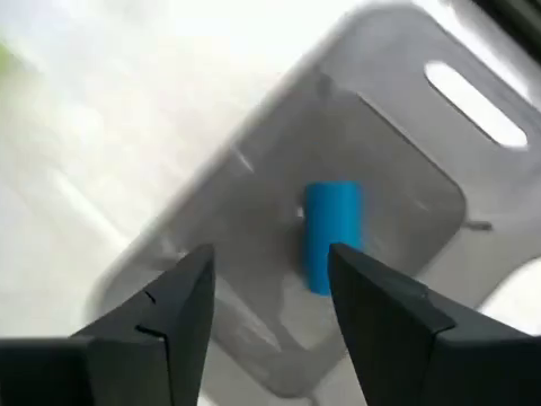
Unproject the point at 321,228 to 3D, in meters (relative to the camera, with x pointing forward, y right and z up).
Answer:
(0.205, 0.028, -0.014)

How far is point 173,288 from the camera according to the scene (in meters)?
0.075

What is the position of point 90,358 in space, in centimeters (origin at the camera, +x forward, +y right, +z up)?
(3.3, -1.7, -1.5)

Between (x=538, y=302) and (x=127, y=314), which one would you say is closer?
(x=127, y=314)

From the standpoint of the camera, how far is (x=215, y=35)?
9.45 inches

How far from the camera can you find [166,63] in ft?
0.779

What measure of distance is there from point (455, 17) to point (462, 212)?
130 millimetres

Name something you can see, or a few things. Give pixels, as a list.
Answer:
- blue block (330, 235)

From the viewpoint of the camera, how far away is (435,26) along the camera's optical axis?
24.9 centimetres

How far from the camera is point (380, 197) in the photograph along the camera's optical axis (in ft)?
0.794

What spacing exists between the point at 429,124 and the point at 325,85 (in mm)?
73

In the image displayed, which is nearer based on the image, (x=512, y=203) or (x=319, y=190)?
(x=319, y=190)

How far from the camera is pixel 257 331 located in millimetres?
235

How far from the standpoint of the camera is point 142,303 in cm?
6.8

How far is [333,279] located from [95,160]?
19.0 cm

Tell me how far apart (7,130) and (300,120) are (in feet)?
0.635

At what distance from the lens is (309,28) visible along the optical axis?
0.244 meters

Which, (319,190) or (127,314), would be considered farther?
(319,190)
